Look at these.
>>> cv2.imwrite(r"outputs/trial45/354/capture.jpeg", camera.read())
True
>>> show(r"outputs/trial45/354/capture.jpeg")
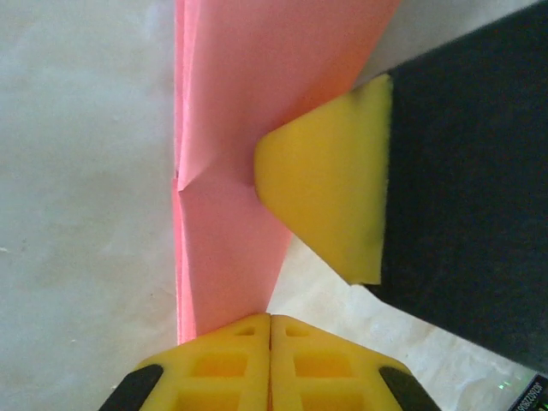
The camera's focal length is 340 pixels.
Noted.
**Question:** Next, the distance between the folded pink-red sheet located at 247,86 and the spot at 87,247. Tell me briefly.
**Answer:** Just about 5.0 cm.

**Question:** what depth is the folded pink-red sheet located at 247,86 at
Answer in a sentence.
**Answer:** The depth is 7.8 cm.

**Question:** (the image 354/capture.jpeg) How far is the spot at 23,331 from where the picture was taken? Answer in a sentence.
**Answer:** Its depth is about 6.6 cm.

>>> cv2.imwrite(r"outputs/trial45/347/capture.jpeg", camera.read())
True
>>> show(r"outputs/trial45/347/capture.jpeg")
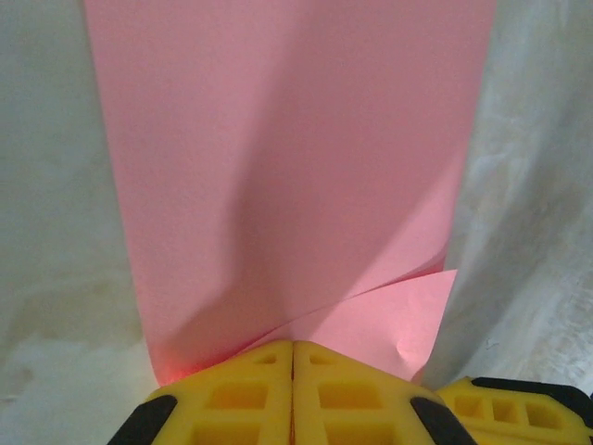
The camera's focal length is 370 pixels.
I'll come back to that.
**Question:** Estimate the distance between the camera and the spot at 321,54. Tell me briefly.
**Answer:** 7.5 cm.

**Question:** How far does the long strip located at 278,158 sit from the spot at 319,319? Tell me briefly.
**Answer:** Around 4.8 cm, point to point.

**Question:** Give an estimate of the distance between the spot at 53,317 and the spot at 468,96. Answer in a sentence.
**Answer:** They're about 11.9 cm apart.

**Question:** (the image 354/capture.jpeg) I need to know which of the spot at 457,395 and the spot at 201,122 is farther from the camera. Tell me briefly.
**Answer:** The spot at 457,395.

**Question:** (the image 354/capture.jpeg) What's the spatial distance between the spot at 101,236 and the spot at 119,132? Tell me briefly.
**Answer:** Straight line: 2.2 cm.

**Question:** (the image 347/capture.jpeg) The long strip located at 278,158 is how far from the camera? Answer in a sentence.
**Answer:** It's roughly 7.7 cm from the lens.

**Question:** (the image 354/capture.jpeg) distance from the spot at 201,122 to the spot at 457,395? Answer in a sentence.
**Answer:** It comes to 23.5 cm.

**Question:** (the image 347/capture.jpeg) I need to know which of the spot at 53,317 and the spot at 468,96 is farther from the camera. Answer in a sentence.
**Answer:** My answer is the spot at 468,96.

